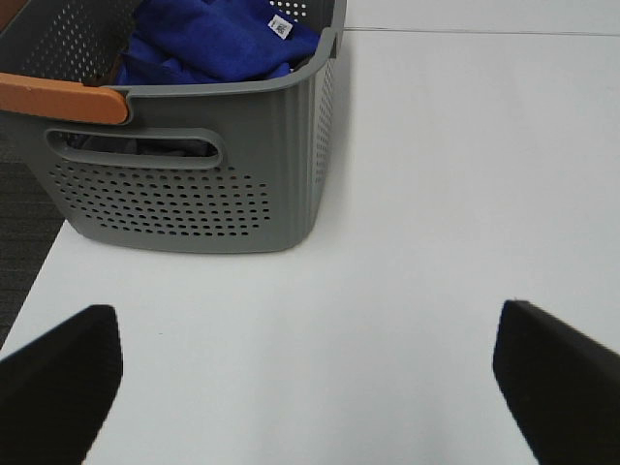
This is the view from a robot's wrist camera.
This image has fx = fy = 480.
Operator: Order the grey perforated basket seen at (193, 185) and the royal-blue plush towel seen at (209, 41) by distance to the camera: which is closest? Format: JSON
Robot: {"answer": "grey perforated basket"}
Operator: Compared with the point at (574, 336), is the orange handle seen at (61, 97) closer to the camera? Format: JSON
Robot: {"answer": false}
Operator: What's the camera depth reading for the point at (318, 69), in mm? Format: JSON
Robot: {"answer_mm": 292}
Operator: Using depth, how far is the grey perforated basket seen at (193, 185) from the point at (218, 28), in mm? Format: JSON
Robot: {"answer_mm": 206}
Operator: How far does the camera sit from the point at (218, 28), in mm? Format: JSON
Robot: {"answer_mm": 480}
Operator: I need to know which of the point at (477, 409) and the point at (266, 32) is farther from the camera. Format: JSON
Robot: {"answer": "point at (266, 32)"}
Operator: How long would a straight line from the royal-blue plush towel seen at (209, 41) to the orange handle seen at (61, 97) be, in mm? Format: JSON
Robot: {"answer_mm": 226}
Operator: Quick check: how far is the point at (85, 287) from the point at (82, 364), in mm? Format: JSON
Robot: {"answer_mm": 350}
